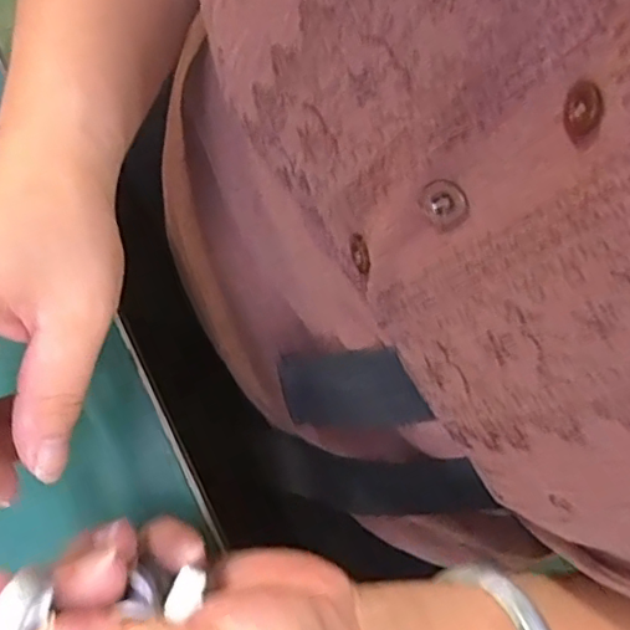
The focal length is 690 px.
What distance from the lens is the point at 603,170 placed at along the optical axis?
0.537 feet

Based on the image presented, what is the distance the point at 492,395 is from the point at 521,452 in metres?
0.020

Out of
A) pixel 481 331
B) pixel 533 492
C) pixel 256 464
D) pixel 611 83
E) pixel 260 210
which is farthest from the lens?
pixel 256 464

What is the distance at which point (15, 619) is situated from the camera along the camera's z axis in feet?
0.558

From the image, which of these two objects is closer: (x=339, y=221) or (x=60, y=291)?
(x=60, y=291)

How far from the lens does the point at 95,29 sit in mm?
232

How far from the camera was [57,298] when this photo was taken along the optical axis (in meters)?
0.198

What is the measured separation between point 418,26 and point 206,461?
266mm

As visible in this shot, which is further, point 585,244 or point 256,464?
point 256,464

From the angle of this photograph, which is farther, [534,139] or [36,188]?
[36,188]

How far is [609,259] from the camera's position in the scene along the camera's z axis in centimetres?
16.8

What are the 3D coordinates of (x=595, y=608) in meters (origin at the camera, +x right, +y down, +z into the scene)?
(0.102, 0.108, 0.269)

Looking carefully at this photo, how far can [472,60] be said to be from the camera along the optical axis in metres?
0.178

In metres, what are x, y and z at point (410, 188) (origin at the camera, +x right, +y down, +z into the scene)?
(0.026, -0.036, 0.198)

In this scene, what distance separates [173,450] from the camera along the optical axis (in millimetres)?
292

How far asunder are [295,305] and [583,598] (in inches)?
6.29

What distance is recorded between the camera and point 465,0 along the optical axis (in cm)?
17.2

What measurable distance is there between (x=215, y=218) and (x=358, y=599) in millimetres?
184

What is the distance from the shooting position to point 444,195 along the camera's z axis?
0.198m

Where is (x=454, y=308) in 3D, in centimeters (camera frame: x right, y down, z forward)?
(3.9, -0.2, 20.2)

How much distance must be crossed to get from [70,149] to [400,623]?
0.612ft

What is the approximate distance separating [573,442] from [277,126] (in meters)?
0.132

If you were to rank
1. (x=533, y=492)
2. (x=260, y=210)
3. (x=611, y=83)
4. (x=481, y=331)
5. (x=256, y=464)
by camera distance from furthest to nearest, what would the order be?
(x=256, y=464) → (x=260, y=210) → (x=533, y=492) → (x=481, y=331) → (x=611, y=83)
